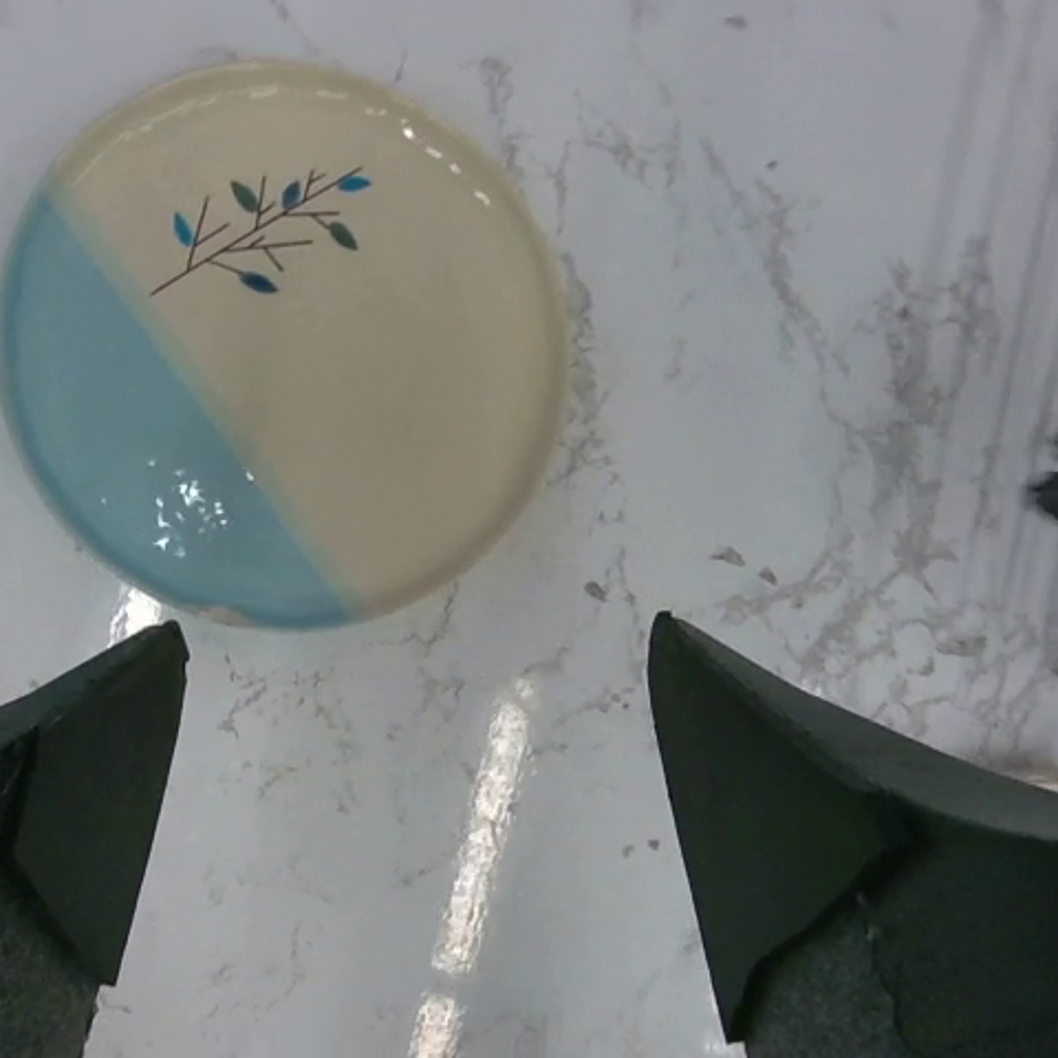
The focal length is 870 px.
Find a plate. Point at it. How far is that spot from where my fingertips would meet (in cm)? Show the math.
Where the fingertips would meet: at (412, 640), depth ≈ 14.9 cm
Plate: at (285, 314), depth ≈ 32.2 cm
Ahead = object depth − fingertip depth = 32.2 − 14.9 = 17.3 cm
Right of the fingertips ≈ -4.9 cm
Down from the fingertips ≈ -10.0 cm
Total distance = √(ahead² + right² + down²) = √(17.3² + (-4.9)² + (-10.0)²) = 20.6 cm
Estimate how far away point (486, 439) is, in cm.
34.0
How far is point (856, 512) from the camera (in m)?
0.380
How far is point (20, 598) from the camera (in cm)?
31.0
